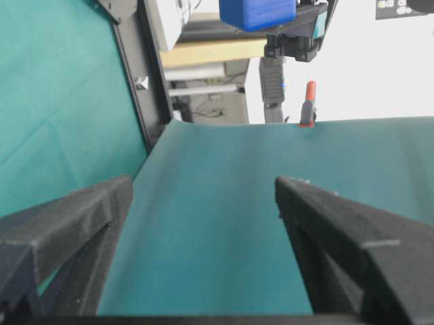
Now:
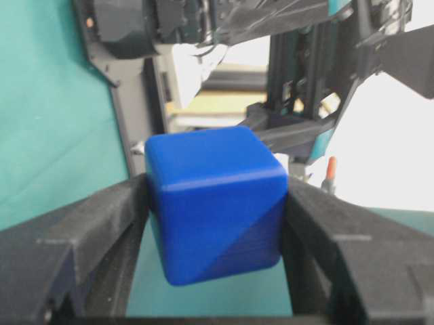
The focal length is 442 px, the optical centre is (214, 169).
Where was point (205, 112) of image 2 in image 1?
[182, 64]
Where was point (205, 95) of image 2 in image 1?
[180, 47]
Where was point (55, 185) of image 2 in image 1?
[80, 111]
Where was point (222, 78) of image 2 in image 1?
[196, 29]
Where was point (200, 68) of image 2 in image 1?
[180, 11]
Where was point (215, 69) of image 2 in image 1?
[188, 20]
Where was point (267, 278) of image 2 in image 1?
[267, 181]
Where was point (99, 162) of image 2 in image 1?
[110, 94]
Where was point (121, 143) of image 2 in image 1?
[125, 78]
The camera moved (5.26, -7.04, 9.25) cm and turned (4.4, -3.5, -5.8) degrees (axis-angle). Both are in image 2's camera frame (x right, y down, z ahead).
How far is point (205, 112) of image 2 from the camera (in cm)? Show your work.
In image 1: (182, 64)
Lens distortion: small
With the camera's turn undone = (182, 64) rotated by (-4.4, 3.5, 5.8) degrees = (218, 98)
Shift in y = 98 - 112 = -14 px
Pixels from centre = 98 - 169 = -71 px
Depth = (focal length × move down - pixels from centre × move ahead) / shift = (442 × (-7.04) - (-71) × 9.25) / (-14) = (-3111.68 - (-656.75)) / (-14) = -2454.93 / (-14) = 175.4 cm
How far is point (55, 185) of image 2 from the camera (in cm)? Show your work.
In image 1: (80, 111)
Lens distortion: small
With the camera's turn undone = (80, 111) rotated by (-4.4, 3.5, 5.8) degrees = (115, 134)
Shift in x = 115 - 55 = 60 px
Pixels from centre = 115 - 214 = -99 px
Depth = (focal length × move right - pixels from centre × move ahead) / shift = (442 × 5.26 - (-99) × 9.25) / 60 = (2324.92 - (-915.75)) / 60 = 3240.67 / 60 = 54.0 cm
